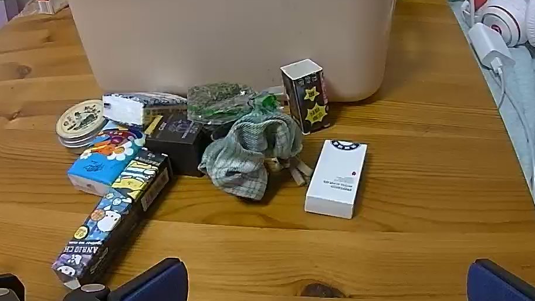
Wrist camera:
(1) Drag the black box at (179,139) horizontally toward the nearest side edge of the frame. Which of its sides is at the front, left or right?
(a) left
(b) right
Solution: a
(2) Looking at this photo's reflection in a mirror, which side of the picture is the blue tissue pack on, right or left?
(a) left
(b) right
Solution: b
(3) To slide the blue tissue pack away from the centre of the photo, which side of it should I push, left or right?
(a) right
(b) left
Solution: a
